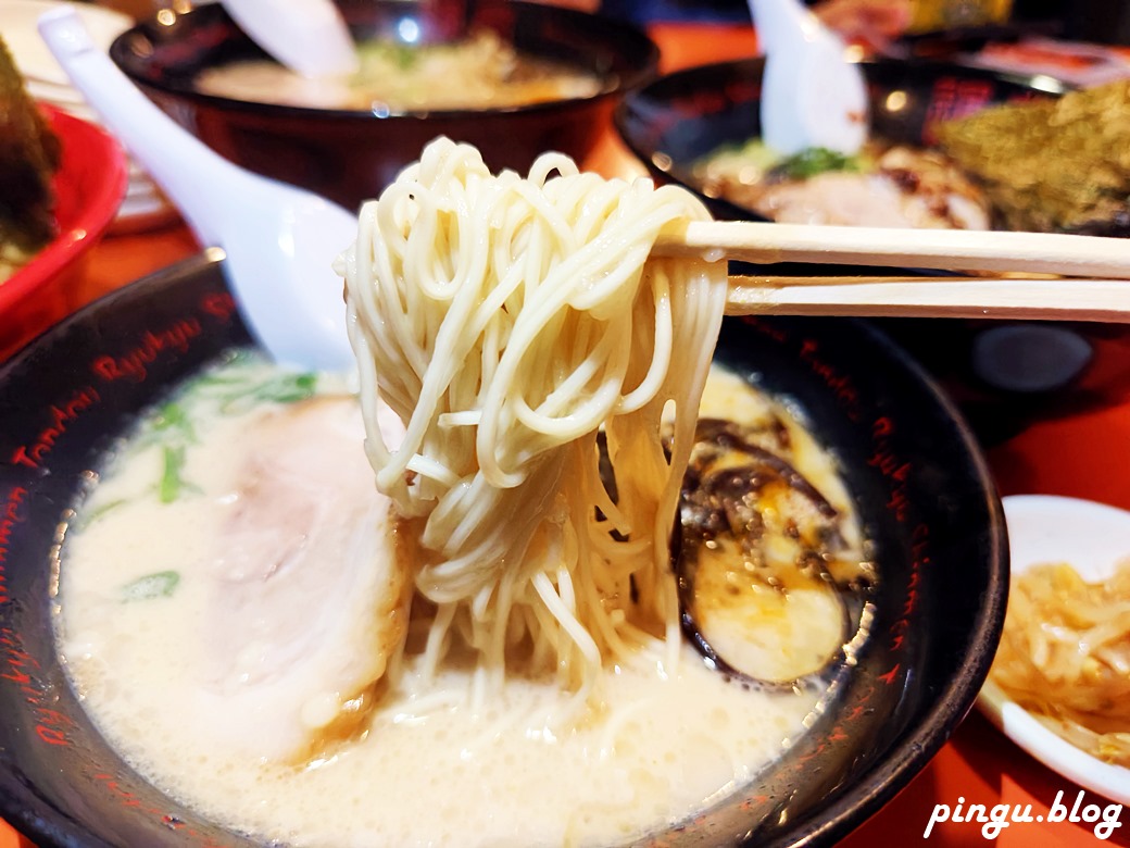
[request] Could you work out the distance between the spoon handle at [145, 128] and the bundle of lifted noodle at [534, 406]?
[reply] Approx. 165mm
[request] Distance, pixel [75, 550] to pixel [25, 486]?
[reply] Approx. 18mm
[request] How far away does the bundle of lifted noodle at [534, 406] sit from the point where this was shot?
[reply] Approx. 201mm
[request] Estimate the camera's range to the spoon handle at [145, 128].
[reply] Approx. 293mm
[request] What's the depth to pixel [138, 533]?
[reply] Approx. 247mm
